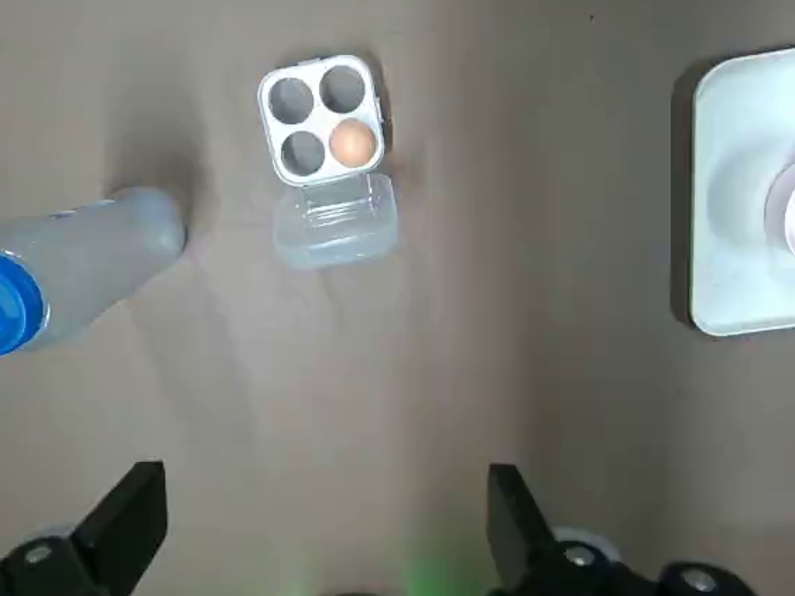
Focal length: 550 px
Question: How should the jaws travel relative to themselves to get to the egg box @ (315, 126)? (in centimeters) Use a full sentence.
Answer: Getting the fingertips onto the egg box @ (315, 126) requires moving 3.8 cm to the left, 15.8 cm up and 36.1 cm forward.

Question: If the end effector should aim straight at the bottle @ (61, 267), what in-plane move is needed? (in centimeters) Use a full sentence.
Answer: The alignment correction needed for the bottle @ (61, 267) in the gripper frame is 18.9 cm to the left and 4.3 cm up.

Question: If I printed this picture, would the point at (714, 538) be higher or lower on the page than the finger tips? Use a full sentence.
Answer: The point at (714, 538) is lower in the picture.

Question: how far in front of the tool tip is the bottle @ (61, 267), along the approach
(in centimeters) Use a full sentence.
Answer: Counting only the direction the gripper points, the bottle @ (61, 267) is ahead of the jaw tips by 20.2 cm.

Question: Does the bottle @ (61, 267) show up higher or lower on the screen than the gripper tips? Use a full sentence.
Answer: In the photo, the bottle @ (61, 267) appears higher than the gripper tips.

